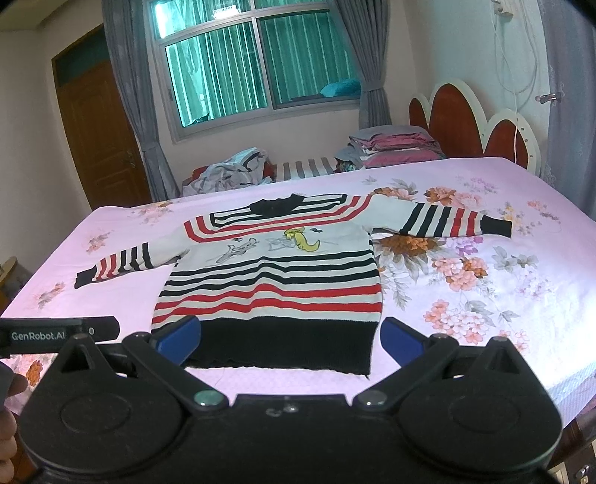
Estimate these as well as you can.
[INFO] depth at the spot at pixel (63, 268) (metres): 0.66
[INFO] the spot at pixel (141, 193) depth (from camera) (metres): 2.18
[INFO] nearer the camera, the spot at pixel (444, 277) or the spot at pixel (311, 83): spot at pixel (444, 277)
